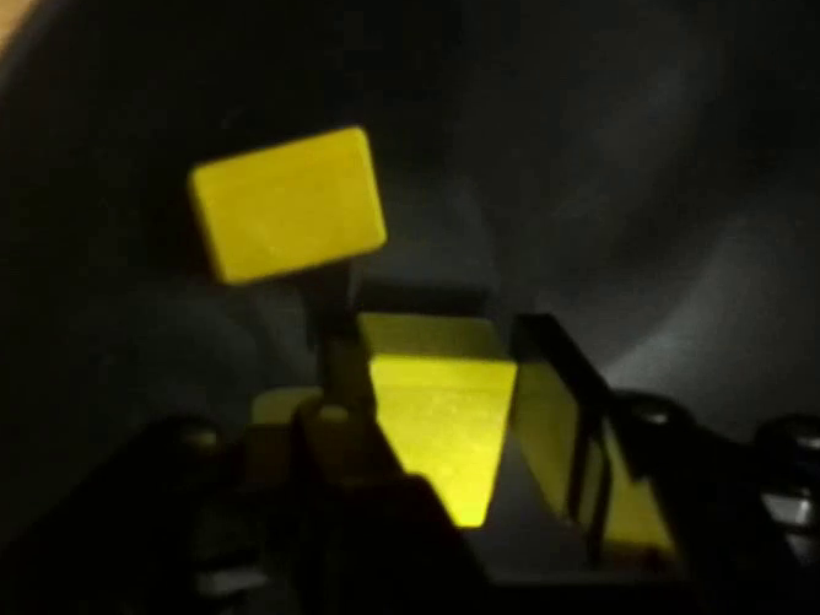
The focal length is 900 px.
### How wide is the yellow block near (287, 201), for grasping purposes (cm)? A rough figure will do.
3 centimetres

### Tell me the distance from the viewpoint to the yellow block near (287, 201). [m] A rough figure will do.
0.13 metres

